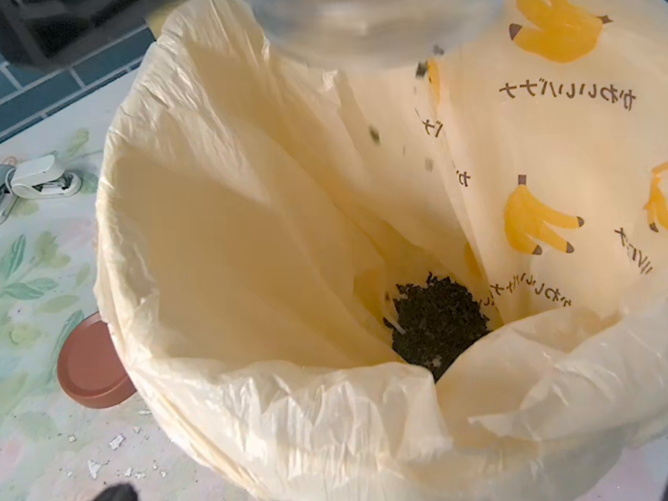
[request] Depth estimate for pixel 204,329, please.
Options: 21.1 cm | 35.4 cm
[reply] 21.1 cm
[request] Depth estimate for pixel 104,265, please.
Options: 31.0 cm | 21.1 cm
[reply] 21.1 cm
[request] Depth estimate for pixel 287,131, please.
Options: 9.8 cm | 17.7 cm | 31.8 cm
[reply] 31.8 cm
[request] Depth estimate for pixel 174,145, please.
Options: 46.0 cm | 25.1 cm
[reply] 25.1 cm
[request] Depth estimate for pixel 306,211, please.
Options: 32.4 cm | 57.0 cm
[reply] 32.4 cm
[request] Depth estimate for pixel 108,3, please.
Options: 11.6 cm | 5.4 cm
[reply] 11.6 cm
